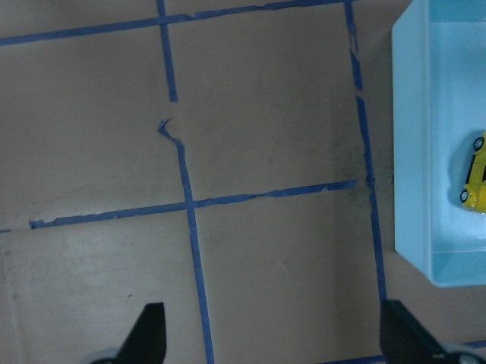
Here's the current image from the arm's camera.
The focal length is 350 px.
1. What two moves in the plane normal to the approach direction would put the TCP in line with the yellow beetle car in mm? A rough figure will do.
272 millimetres to the right and 16 millimetres up
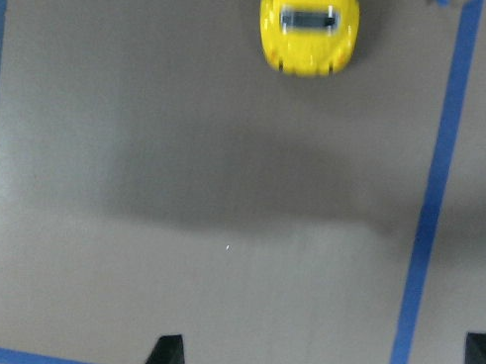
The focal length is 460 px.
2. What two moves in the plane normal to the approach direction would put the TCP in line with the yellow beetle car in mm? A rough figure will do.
4 millimetres to the left and 125 millimetres up
